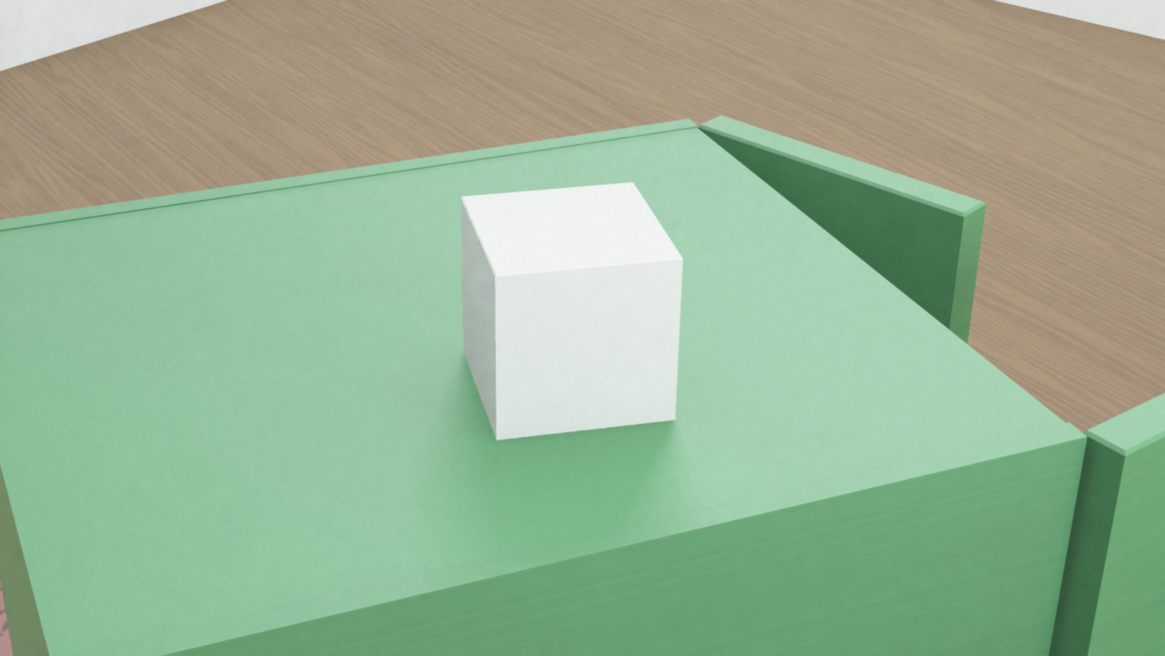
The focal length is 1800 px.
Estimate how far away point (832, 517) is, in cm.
43.9
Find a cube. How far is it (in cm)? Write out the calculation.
Location: (570, 310)
Edges: (563, 188), (583, 429)
Size in the image = √((583 − 563)² + (429 − 188)²) = 242 px
Real size ≈ 6.5 cm
Depth = focal length × real size / size in the image = 1800 × 6.5 / 242 = 48.3 cm
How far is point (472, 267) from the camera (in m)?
0.467
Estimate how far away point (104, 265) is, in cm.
54.0
